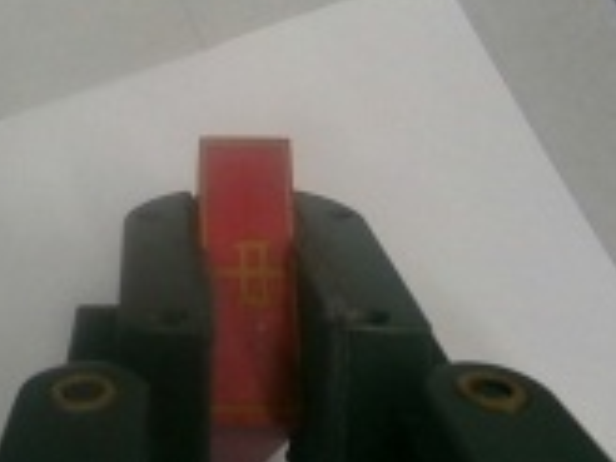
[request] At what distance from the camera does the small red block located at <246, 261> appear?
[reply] I'd say 9.5 centimeters.
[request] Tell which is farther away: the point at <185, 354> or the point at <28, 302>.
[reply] The point at <28, 302>, it's more distant.
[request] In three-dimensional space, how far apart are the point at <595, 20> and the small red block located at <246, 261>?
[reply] approx 9.9 centimeters
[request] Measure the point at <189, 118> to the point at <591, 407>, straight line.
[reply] About 7.9 centimeters.
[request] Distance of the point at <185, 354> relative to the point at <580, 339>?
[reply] Somewhere around 7.9 centimeters.
